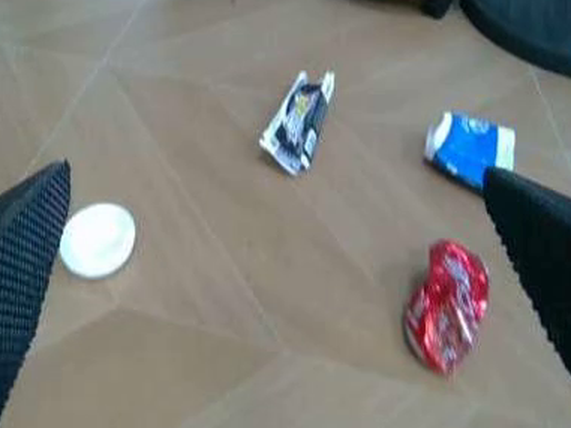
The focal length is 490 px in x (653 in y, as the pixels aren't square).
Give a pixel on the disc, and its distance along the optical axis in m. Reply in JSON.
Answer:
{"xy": [99, 238], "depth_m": 0.593}

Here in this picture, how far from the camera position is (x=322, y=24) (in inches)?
40.24

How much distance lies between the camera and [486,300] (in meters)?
0.586

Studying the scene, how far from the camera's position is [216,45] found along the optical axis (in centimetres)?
92.9

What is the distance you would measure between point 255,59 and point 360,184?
0.313 meters

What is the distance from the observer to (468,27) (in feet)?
3.529

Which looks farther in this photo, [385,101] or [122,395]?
[385,101]

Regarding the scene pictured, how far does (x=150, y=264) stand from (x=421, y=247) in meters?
0.357

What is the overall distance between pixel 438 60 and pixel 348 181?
0.379 metres

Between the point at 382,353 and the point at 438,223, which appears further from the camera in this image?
the point at 438,223

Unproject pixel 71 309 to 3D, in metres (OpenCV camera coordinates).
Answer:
(-0.250, 0.084, 0.539)

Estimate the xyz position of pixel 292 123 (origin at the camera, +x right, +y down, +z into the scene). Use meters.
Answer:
(0.009, -0.107, 0.755)

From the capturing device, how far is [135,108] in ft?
2.549

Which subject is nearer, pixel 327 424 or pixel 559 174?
pixel 327 424

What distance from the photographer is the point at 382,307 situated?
23.71 inches

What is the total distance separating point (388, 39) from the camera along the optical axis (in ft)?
3.321

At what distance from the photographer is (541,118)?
88.8cm

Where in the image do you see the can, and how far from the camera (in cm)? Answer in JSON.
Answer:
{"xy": [447, 306], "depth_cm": 55.3}

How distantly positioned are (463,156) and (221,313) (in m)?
0.407
